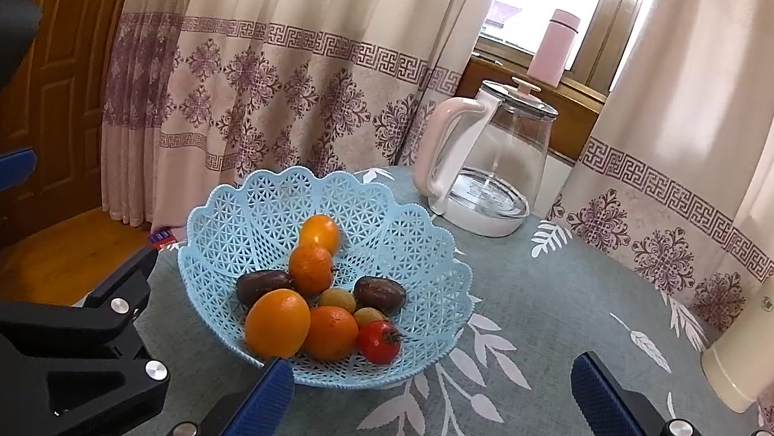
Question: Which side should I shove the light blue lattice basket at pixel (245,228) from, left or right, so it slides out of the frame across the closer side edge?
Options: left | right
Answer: right

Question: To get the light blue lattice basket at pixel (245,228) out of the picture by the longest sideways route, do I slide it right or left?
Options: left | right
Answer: right

